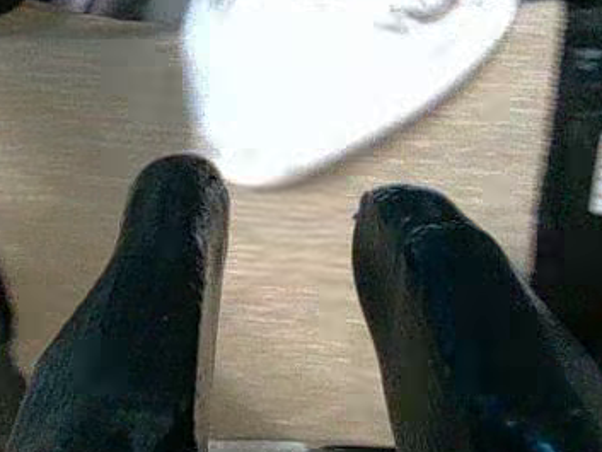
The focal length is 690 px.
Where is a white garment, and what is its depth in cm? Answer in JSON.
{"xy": [311, 62], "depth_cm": 32.0}
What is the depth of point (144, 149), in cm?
37.3
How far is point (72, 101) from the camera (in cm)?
37.5
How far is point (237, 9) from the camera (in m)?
0.338
